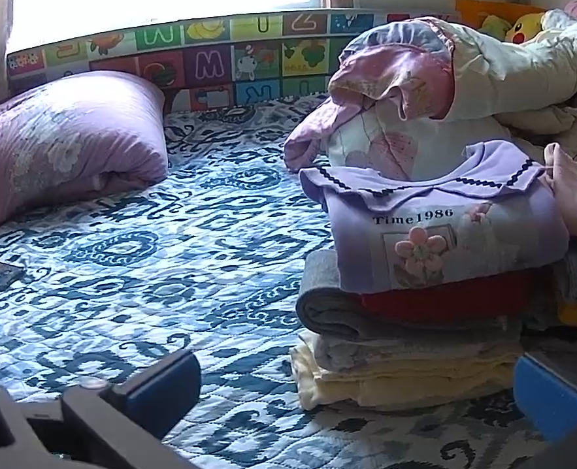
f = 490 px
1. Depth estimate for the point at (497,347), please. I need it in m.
roughly 0.52m
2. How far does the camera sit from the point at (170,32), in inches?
roughly 63in
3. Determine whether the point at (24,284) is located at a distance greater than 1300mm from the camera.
no
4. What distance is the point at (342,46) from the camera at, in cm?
roughly 172cm
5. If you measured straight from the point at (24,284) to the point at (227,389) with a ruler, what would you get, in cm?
roughly 56cm
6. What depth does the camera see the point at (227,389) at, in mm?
roughly 601mm
